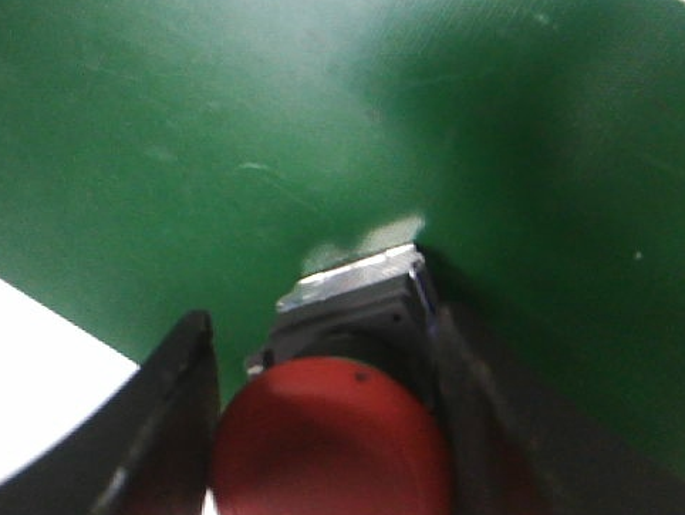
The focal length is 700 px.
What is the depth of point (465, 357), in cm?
9.4
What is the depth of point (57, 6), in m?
0.181
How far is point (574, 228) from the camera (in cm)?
16.4
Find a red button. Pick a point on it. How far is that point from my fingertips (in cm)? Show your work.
Where the fingertips would meet: at (339, 364), depth: about 11.7 cm
Red button: at (327, 446), depth: about 9.3 cm
Forward = object depth - fingertip depth = 9.3 - 11.7 = -2.4 cm
Right of the fingertips: about -0.2 cm
Down from the fingertips: about 0.4 cm
Distance = sqrt(forward^2 + right^2 + down^2) = sqrt((-2.4)^2 + (-0.2)^2 + 0.4^2) = 2.4 cm
